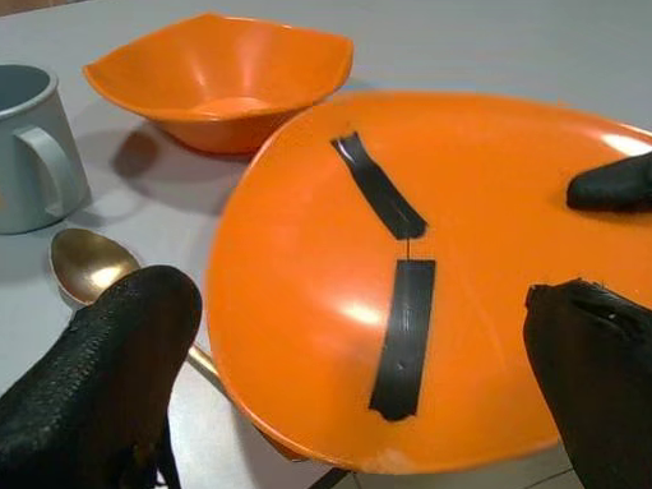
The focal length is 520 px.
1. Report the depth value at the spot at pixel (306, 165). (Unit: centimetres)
28.7 centimetres
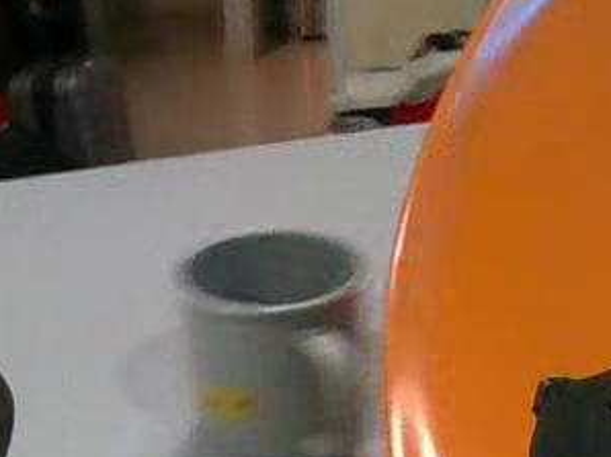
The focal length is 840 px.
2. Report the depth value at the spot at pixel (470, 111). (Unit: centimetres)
19.0 centimetres
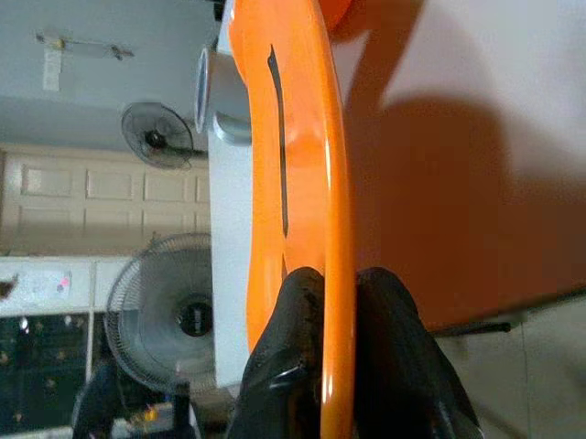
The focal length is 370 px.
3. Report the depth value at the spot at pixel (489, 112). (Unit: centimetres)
14.4 centimetres
